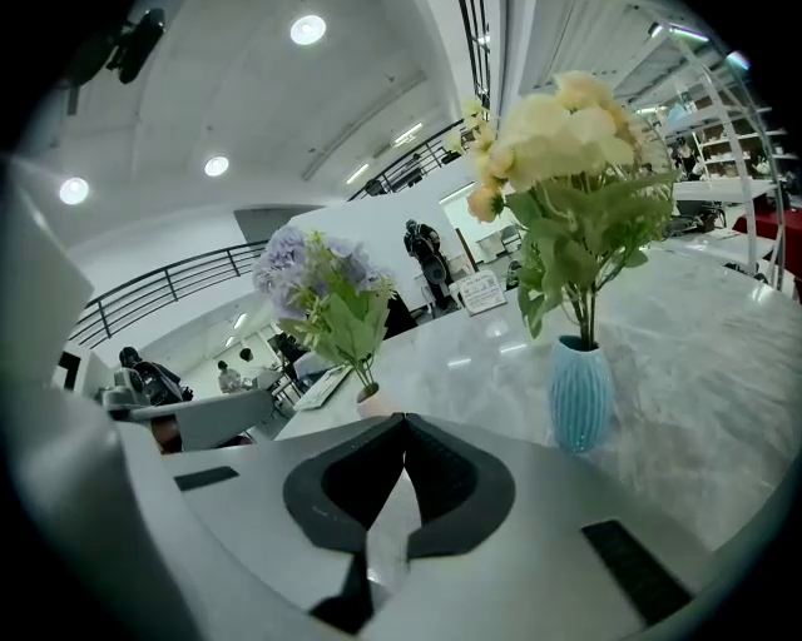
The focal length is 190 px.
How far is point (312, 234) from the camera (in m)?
0.150
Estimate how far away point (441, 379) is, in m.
0.362
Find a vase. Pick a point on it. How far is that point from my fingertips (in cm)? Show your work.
Where the fingertips would meet: at (393, 412), depth ≈ 10.7 cm
Vase: at (374, 403), depth ≈ 18.2 cm
Forward = object depth − fingertip depth = 18.2 − 10.7 = 7.5 cm
Right of the fingertips ≈ -2.5 cm
Down from the fingertips ≈ 2.9 cm
Total distance = √(forward² + right² + down²) = √(7.5² + (-2.5)² + 2.9²) = 8.4 cm
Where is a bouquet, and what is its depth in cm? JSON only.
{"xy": [330, 297], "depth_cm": 15.5}
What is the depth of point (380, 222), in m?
3.468
